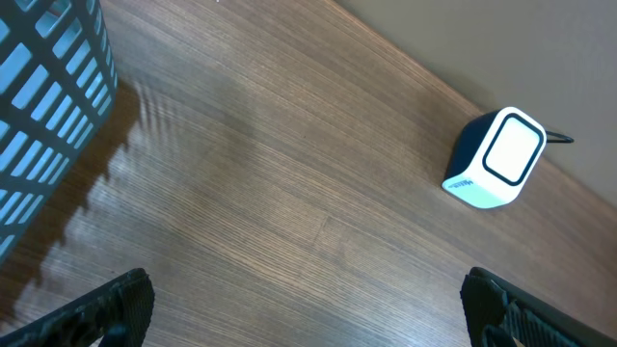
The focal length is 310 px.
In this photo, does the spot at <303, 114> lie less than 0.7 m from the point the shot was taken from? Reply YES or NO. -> YES.
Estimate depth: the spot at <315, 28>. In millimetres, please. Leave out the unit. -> 437
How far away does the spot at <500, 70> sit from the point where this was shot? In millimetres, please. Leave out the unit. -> 439
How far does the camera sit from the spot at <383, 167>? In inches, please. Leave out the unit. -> 17.0
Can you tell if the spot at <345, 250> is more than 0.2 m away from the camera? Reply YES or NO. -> YES.
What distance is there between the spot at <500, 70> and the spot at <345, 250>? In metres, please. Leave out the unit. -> 0.334
